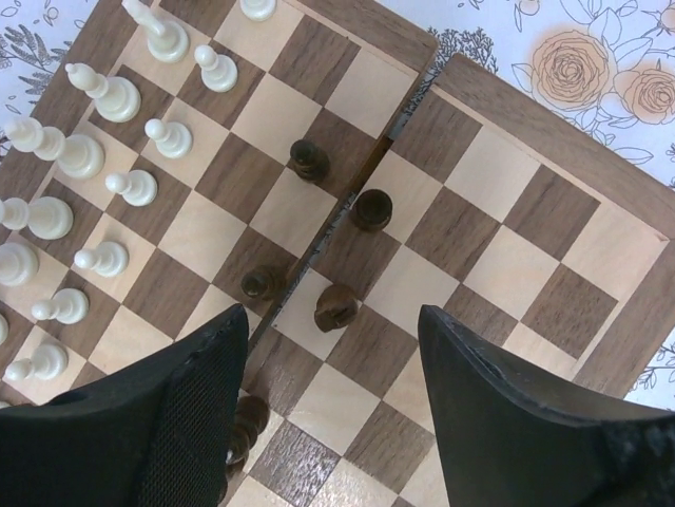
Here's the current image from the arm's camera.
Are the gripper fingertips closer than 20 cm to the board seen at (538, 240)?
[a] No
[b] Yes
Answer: [b]
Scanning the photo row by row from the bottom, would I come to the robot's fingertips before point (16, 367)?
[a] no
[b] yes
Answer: [a]
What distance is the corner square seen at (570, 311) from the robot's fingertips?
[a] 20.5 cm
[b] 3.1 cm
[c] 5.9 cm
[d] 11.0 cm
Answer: [d]
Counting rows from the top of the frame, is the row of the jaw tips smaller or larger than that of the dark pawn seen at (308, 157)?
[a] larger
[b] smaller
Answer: [a]
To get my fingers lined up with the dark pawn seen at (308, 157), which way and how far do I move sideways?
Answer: left by 1.0 cm
